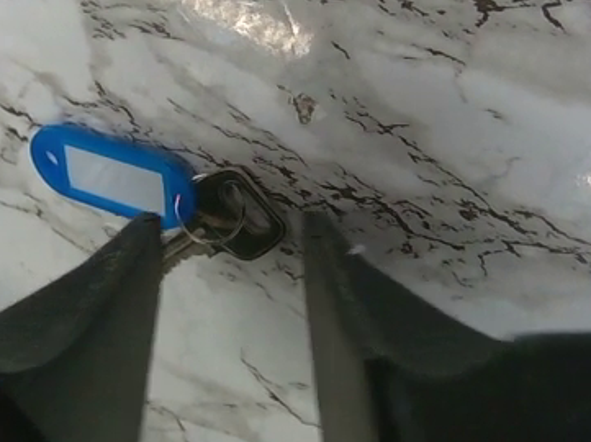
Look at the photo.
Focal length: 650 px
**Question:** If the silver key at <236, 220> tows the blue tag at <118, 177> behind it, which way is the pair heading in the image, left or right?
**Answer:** right

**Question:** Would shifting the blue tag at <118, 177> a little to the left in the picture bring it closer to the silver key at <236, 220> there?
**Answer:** no

